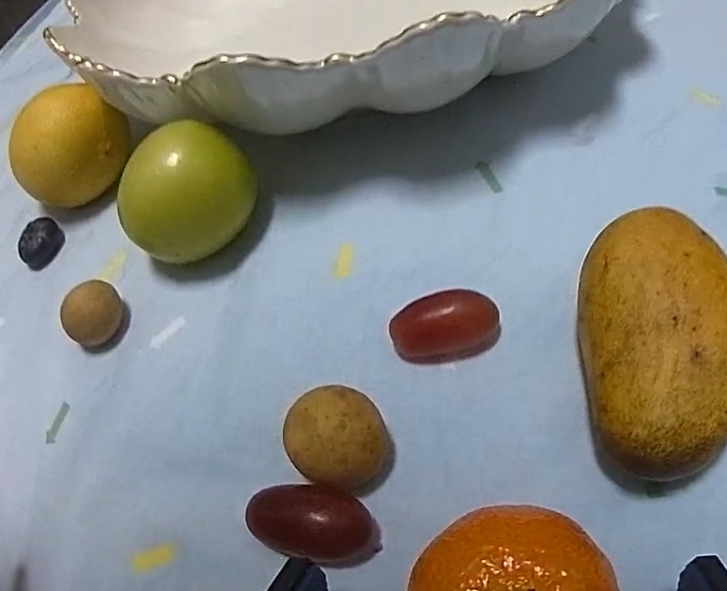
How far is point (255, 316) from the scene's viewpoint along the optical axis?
0.185m

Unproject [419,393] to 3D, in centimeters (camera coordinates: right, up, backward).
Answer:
(1.6, -2.7, -16.0)

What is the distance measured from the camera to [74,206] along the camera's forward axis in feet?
0.748

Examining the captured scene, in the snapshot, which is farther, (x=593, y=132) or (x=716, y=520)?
(x=593, y=132)

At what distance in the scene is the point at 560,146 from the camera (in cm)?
20.6

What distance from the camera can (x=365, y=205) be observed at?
20.4 cm

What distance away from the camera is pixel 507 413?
152 millimetres

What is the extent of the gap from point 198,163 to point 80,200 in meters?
0.085

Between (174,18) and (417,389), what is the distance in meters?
0.259

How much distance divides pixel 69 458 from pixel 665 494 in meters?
0.183

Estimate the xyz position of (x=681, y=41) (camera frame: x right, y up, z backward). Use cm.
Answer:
(14.6, 13.5, -23.8)

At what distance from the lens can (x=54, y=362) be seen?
193mm

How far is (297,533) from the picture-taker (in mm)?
133

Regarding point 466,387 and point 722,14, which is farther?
point 722,14

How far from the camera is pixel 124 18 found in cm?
26.6

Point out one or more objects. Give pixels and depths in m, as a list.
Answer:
- mango [665, 343]: 0.124 m
- bowl [344, 73]: 0.168 m
- grape [307, 522]: 0.133 m

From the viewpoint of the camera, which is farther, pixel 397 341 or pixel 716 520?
pixel 397 341

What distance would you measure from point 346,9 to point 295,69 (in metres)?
0.148
